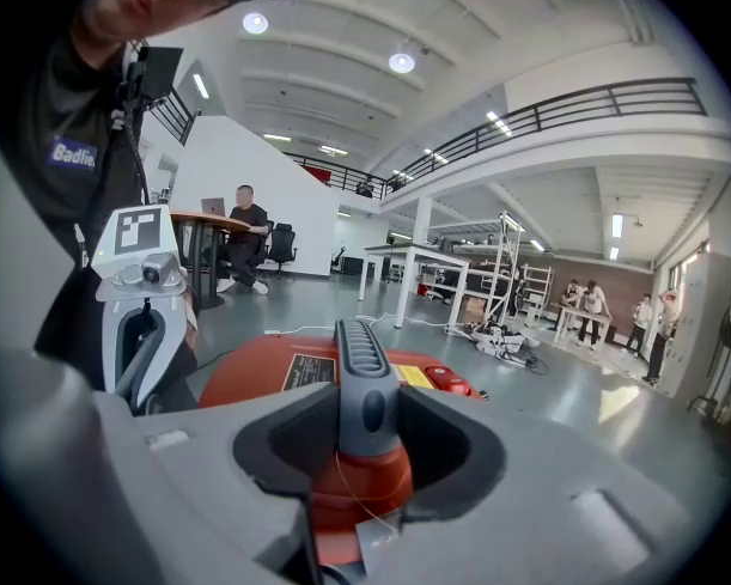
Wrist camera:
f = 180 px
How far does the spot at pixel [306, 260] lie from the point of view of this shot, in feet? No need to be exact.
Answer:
13ft
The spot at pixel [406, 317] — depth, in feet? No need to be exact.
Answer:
6ft
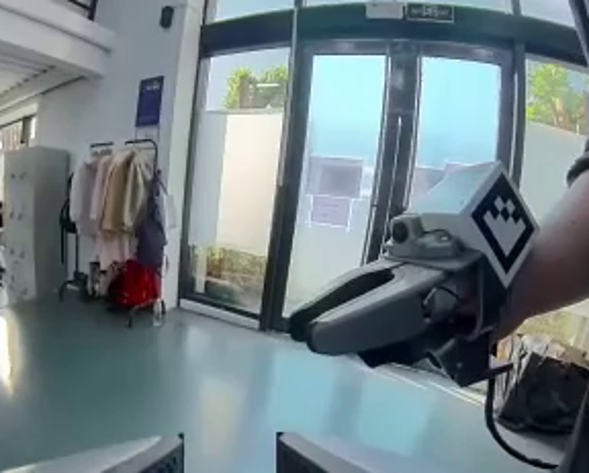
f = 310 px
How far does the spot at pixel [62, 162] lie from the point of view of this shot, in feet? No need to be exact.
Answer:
9ft
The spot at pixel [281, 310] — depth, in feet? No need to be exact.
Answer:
8ft
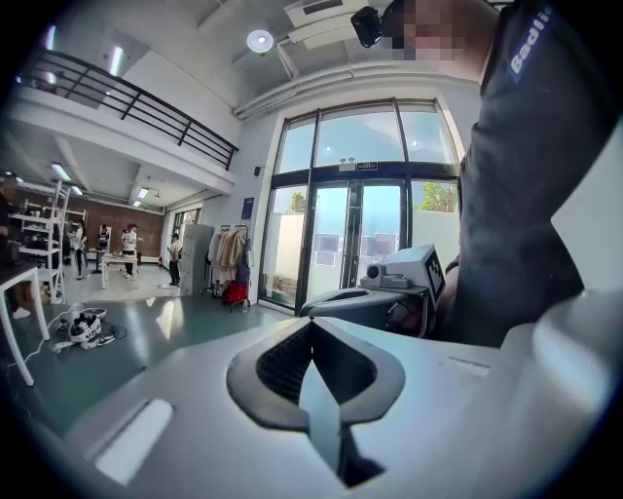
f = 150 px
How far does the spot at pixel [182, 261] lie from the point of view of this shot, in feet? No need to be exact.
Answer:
10ft
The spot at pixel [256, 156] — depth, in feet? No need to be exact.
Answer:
9ft
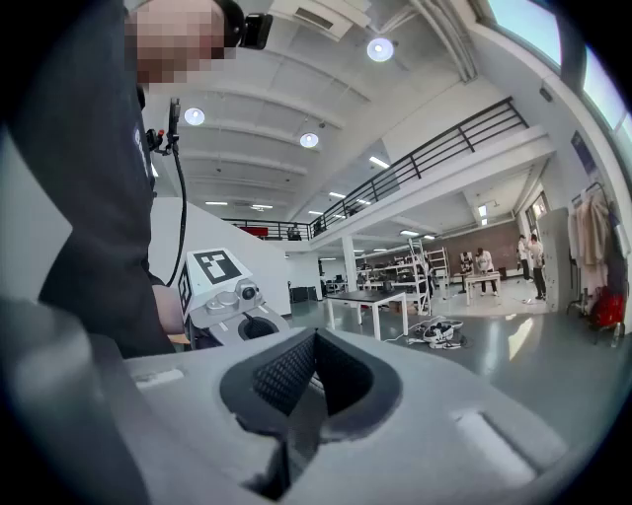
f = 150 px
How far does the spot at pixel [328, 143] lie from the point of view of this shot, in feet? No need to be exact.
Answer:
16ft
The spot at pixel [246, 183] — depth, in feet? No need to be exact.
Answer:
20ft
